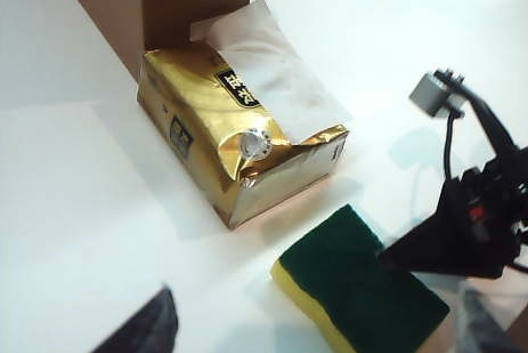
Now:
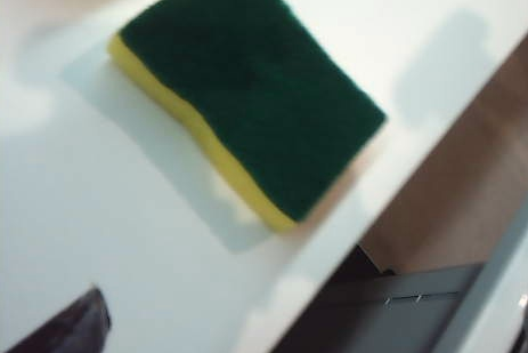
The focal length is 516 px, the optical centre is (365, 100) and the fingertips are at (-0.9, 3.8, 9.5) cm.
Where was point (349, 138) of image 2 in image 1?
[423, 323]
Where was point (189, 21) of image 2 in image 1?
[316, 248]
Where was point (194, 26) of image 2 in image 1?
[319, 252]
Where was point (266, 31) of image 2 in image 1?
[362, 252]
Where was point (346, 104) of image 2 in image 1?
[418, 299]
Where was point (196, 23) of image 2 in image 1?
[320, 250]
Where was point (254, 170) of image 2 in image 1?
[356, 343]
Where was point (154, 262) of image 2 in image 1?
out of view
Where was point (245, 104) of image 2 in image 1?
[350, 299]
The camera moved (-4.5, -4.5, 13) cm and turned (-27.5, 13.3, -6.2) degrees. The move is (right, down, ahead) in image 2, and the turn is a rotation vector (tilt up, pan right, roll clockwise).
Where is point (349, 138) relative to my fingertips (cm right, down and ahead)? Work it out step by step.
Match in image 1: (423, 323)
Lens distortion: small
Corrected for the turn = (423, 323) rotated by (27.5, -13.3, 6.2) degrees = (291, 61)
Disparity in y = 61 − 138 = -77 px
Pixels from centre = 61 − 100 = -39 px
Depth = (focal length × move down − pixels from centre × move ahead) ÷ disparity = (516 × (-4.5) − (-39) × 13) ÷ (-77) = (-2322 − (-507)) ÷ (-77) = -1815 ÷ (-77) = 23.6 cm
Right of the camera = (x − centre x) × depth ÷ focal length = (349 − 365) × 23.6 ÷ 516 = -0.7 cm
Down from the camera = (y − centre y) × depth ÷ focal length = (138 − 100) × 23.6 ÷ 516 = 1.7 cm
From the fingertips = (right, down, depth) − fingertips = (-0.7, 1.7, 23.6) − (-0.9, 3.8, 9.5) = (0.2, -2.1, 14.1) cm
Between the fingers? no
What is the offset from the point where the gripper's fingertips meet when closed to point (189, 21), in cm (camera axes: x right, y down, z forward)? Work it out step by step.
Match in image 1: (316, 248)
Lens distortion: small
Corrected for the turn = (316, 248) rotated by (27.5, -13.3, 6.2) degrees = (187, -18)
Disparity in y = -18 − 21 = -39 px
Pixels from centre = -18 − 100 = -118 px
Depth = (focal length × move down − pixels from centre × move ahead) ÷ disparity = (516 × (-4.5) − (-118) × 13) ÷ (-39) = (-2322 − (-1534)) ÷ (-39) = -788 ÷ (-39) = 20.2 cm
Right of the camera = (x − centre x) × depth ÷ focal length = (189 − 365) × 20.2 ÷ 516 = -6.9 cm
Down from the camera = (y − centre y) × depth ÷ focal length = (21 − 100) × 20.2 ÷ 516 = -3.1 cm
From the fingertips = (right, down, depth) − fingertips = (-6.9, -3.1, 20.2) − (-0.9, 3.8, 9.5) = (-6.0, -6.9, 10.7) cm
Between the fingers? no
